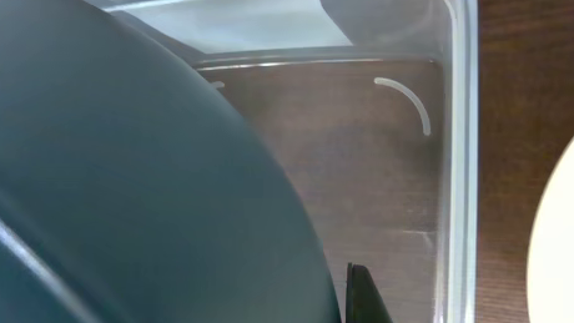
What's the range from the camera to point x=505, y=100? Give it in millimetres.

180 millimetres

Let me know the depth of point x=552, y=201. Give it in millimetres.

122 millimetres

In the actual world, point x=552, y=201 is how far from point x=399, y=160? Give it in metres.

0.086 metres

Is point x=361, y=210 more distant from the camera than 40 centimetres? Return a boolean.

false

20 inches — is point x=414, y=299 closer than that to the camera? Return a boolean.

true

